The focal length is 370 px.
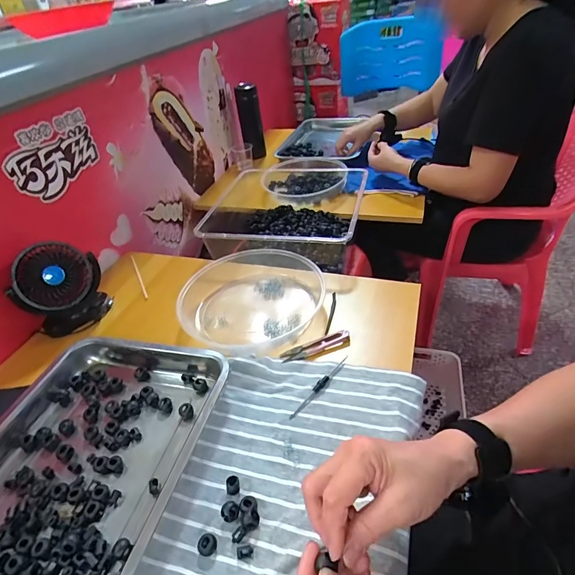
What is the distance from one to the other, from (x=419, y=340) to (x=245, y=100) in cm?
86.6

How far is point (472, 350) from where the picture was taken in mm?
1144

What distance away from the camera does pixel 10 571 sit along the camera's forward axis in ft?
1.140

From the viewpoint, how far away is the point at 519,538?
14.26 inches

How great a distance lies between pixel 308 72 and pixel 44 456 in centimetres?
165.5

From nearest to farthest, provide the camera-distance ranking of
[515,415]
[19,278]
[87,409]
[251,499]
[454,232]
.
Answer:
1. [515,415]
2. [251,499]
3. [87,409]
4. [19,278]
5. [454,232]

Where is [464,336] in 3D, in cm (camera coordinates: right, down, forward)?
(56.7, 15.6, 119.6)

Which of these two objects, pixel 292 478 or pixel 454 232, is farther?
pixel 454 232

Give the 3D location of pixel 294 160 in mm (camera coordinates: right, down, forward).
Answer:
(19, -359, 1057)

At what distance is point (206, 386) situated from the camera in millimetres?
492

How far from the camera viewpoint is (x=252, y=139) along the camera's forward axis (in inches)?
47.12

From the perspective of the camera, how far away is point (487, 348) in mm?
1149

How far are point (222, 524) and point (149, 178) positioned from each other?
2.363 feet

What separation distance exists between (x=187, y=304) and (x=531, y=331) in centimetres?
101.6

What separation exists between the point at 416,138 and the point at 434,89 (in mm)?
161

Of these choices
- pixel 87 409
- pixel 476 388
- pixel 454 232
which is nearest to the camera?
pixel 87 409

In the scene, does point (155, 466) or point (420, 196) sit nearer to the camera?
point (155, 466)

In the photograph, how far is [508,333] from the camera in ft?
3.912

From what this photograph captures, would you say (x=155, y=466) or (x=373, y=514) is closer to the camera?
(x=373, y=514)

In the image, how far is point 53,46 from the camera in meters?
0.773

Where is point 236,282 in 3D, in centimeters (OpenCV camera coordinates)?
(-9.1, -1.0, 67.0)

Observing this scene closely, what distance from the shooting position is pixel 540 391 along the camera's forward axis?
1.172 ft

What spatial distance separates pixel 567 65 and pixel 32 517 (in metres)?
1.263
